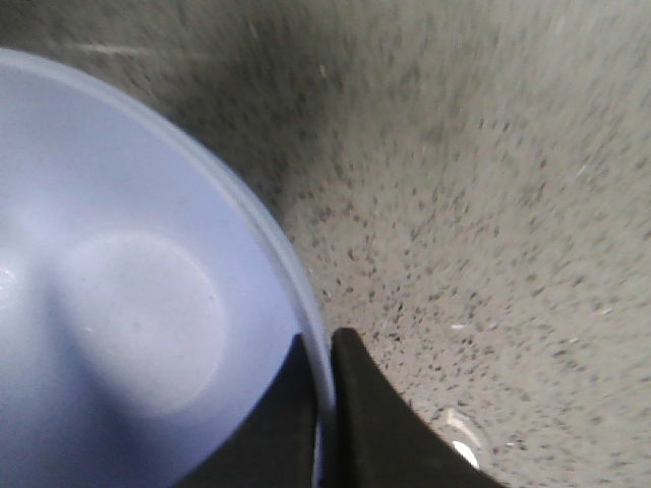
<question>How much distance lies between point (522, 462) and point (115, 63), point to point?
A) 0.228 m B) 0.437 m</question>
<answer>A) 0.228 m</answer>
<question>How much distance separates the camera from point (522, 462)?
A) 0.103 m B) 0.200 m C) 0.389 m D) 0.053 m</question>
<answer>B) 0.200 m</answer>
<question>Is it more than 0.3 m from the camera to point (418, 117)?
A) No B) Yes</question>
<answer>A) No</answer>
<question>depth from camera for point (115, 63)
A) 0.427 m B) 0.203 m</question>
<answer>B) 0.203 m</answer>
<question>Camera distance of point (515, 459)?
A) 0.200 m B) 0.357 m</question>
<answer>A) 0.200 m</answer>
